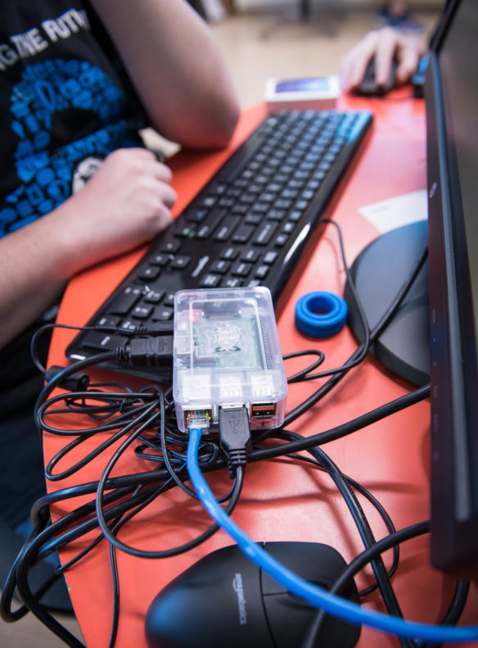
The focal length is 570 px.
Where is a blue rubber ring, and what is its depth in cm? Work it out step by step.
Pixel: (321, 314)
Endpoints: (295, 316), (347, 311)
Size in pixels = √((347 − 295)² + (316 − 311)²) = 52 px
Real size ≈ 4.1 cm
Depth = focal length × real size ÷ size in pixels = 570 × 4.1 ÷ 52 = 44.9 cm
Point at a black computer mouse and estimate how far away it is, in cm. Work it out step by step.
Pixel: (372, 83)
Endpoints: (356, 93), (398, 64)
Size in pixels = √((398 − 356)² + (93 − 64)²) = 51 px
Real size ≈ 6.7 cm
Depth = focal length × real size ÷ size in pixels = 570 × 6.7 ÷ 51 = 74.9 cm
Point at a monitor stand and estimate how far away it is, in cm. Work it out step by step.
Pixel: (381, 292)
Endpoints: (387, 233), (403, 378)
Size in pixels = √((403 − 387)² + (378 − 233)²) = 146 px
Real size ≈ 11.4 cm
Depth = focal length × real size ÷ size in pixels = 570 × 11.4 ÷ 146 = 44.5 cm
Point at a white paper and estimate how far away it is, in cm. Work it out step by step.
Pixel: (397, 210)
Endpoints: (364, 217), (427, 203)
Size in pixels = √((427 − 364)² + (217 − 203)²) = 65 px
Real size ≈ 6.2 cm
Depth = focal length × real size ÷ size in pixels = 570 × 6.2 ÷ 65 = 54.4 cm
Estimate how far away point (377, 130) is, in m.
0.683
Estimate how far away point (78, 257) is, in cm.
50.9
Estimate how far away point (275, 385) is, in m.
0.359
